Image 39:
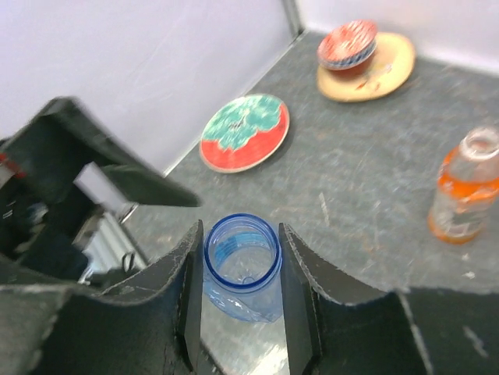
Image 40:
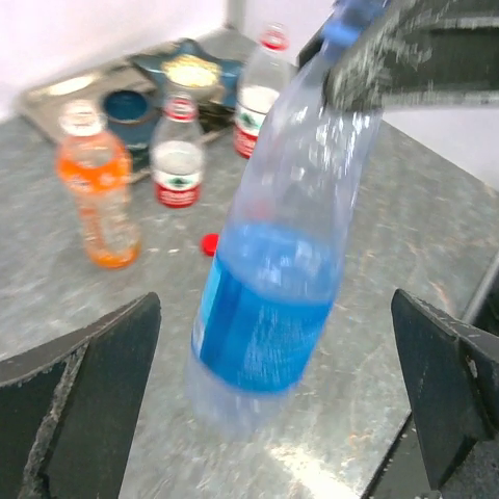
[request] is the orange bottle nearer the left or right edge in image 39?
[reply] right
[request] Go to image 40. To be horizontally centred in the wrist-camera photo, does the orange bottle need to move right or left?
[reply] right
